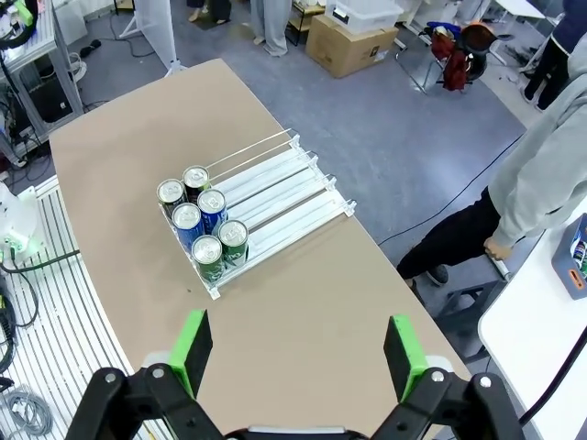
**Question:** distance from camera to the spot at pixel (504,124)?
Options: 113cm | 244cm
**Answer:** 244cm

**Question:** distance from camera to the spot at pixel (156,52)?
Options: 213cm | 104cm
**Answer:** 213cm

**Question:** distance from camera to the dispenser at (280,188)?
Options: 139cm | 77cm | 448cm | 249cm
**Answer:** 77cm

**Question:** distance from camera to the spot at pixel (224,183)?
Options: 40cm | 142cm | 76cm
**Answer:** 76cm

